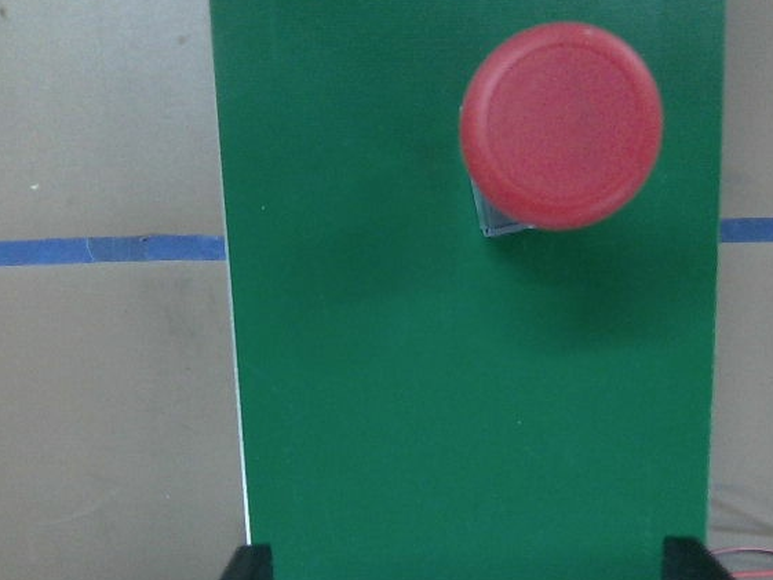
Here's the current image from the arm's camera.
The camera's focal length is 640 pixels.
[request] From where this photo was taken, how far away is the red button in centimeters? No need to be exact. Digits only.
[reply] 13
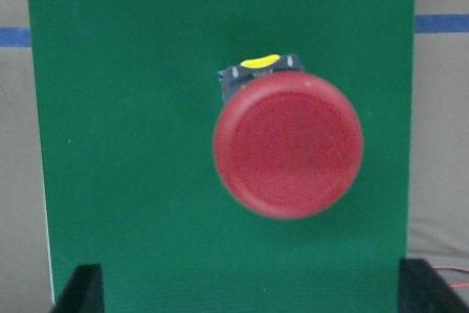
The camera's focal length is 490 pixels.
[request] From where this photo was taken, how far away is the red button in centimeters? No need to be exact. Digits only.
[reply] 15
